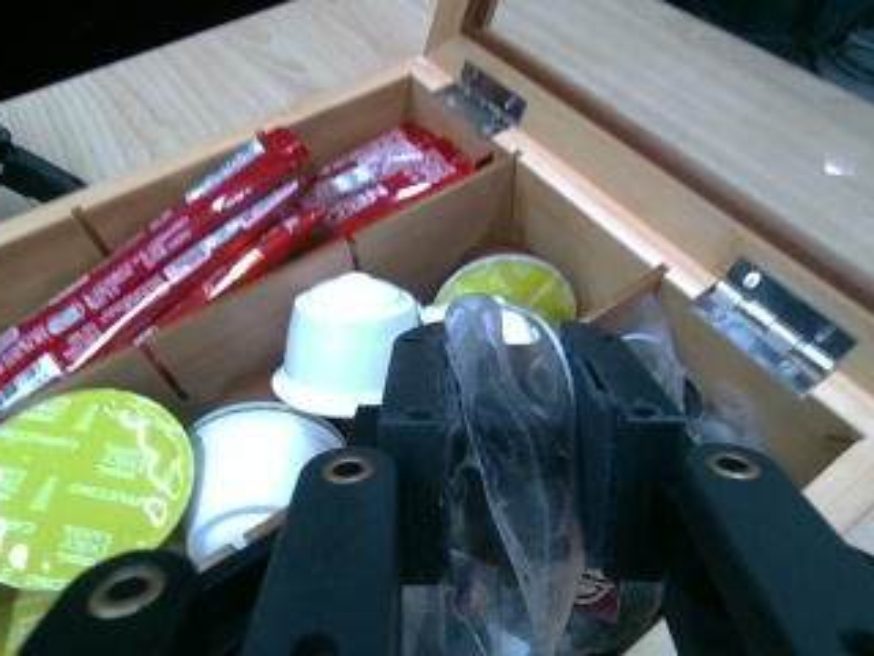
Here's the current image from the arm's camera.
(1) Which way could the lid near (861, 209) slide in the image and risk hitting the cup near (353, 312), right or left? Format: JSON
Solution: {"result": "left"}
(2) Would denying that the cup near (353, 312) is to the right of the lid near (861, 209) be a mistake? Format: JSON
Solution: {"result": "no"}
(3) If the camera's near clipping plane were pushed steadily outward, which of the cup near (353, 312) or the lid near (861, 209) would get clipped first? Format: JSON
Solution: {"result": "the cup"}
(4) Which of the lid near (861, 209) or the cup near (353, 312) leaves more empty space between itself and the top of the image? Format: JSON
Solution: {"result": "the cup"}
